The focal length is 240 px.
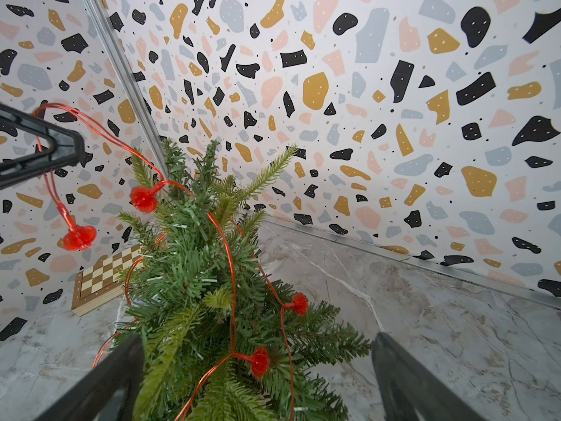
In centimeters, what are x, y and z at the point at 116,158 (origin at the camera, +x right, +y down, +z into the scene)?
(-52.3, -15.3, 71.0)

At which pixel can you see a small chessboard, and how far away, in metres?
(107, 278), 0.571 metres

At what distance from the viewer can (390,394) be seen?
0.088 meters

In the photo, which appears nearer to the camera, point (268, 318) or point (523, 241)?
point (268, 318)

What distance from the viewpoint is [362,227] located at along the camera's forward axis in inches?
24.22

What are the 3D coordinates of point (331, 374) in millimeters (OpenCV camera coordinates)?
(83, 255, 408)

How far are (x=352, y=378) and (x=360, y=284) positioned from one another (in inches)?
6.82

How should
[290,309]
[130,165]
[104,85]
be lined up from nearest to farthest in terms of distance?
[290,309], [104,85], [130,165]

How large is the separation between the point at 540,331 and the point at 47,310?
102.6cm

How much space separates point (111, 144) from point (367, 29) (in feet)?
2.385

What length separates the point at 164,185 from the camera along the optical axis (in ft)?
0.599

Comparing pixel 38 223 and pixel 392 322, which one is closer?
pixel 392 322

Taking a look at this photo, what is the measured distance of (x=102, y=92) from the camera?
0.641m

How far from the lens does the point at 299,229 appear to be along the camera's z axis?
686 millimetres

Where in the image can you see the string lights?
(144, 199)

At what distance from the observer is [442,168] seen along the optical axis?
0.457 metres

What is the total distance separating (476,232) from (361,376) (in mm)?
334

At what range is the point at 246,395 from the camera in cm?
18.0

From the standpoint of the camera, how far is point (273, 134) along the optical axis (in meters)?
0.584
